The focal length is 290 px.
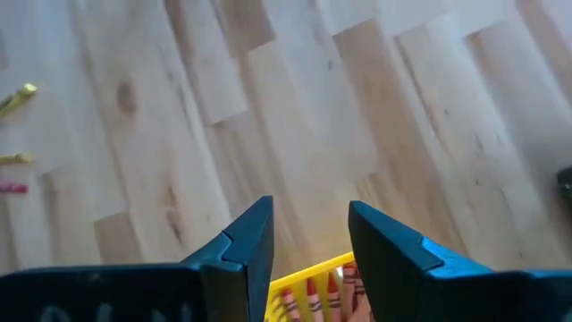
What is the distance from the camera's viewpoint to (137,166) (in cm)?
26.4

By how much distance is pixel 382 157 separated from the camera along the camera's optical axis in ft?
0.74

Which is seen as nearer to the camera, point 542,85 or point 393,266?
point 393,266

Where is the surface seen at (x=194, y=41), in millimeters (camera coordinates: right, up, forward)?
(-89, 109, 265)

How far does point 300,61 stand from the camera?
0.804ft

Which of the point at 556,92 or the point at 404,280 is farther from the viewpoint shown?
the point at 556,92

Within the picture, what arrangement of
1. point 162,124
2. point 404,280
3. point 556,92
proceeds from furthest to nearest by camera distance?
1. point 162,124
2. point 556,92
3. point 404,280

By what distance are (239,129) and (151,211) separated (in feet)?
0.35

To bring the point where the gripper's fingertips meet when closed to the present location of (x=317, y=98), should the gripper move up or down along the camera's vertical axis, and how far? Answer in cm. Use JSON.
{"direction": "up", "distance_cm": 7.0}

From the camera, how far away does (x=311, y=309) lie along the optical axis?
21.7cm

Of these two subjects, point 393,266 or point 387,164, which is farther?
point 387,164

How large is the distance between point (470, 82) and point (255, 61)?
17.3 cm

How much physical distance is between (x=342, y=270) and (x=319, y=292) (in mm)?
24

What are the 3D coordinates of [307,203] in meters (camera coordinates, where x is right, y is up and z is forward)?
(0.013, -0.034, 0.234)

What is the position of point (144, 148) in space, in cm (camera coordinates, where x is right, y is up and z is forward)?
(-13.5, 1.2, 26.5)

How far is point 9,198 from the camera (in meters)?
0.29

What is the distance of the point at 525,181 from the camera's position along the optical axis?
0.678 feet

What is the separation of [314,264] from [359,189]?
2.72 inches

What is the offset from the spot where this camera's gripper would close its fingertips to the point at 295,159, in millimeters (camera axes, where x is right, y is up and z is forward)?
(-7, 20, 130)

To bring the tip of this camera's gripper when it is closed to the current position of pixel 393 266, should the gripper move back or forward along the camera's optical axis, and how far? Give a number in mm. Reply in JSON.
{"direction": "back", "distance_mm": 38}

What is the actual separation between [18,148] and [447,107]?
402mm

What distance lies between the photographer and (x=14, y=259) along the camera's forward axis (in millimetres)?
280

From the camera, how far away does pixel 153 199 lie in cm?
25.9

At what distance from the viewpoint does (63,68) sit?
0.29 m

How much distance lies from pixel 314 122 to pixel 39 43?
29.9 cm

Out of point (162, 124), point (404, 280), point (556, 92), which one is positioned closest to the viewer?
point (404, 280)

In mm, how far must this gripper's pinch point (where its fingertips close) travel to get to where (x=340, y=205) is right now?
124
